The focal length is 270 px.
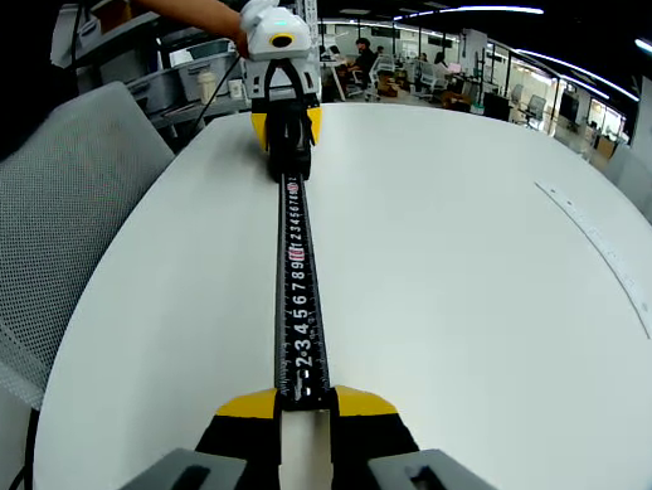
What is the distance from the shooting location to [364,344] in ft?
0.468

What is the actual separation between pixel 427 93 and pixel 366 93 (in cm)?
139.2

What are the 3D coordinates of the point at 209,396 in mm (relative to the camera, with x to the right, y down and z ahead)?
(-62, 81, 116)

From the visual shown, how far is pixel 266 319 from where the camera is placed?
15.6 cm

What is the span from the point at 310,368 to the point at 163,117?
1.279 metres

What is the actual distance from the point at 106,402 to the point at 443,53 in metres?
6.317

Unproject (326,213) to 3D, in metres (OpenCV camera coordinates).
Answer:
(0.001, -0.028, 0.239)

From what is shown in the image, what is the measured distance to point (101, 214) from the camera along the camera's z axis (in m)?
0.242

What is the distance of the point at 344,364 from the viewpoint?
133mm

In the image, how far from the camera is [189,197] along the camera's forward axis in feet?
0.906

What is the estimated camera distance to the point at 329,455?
95 millimetres

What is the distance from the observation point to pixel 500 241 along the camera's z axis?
21.1cm

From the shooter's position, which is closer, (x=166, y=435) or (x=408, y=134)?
(x=166, y=435)

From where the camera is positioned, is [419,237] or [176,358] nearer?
[176,358]

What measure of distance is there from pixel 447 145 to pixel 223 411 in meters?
0.461

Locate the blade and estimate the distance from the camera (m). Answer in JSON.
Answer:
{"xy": [301, 294], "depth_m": 0.160}

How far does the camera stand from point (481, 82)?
12.221 ft

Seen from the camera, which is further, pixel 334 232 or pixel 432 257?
pixel 334 232
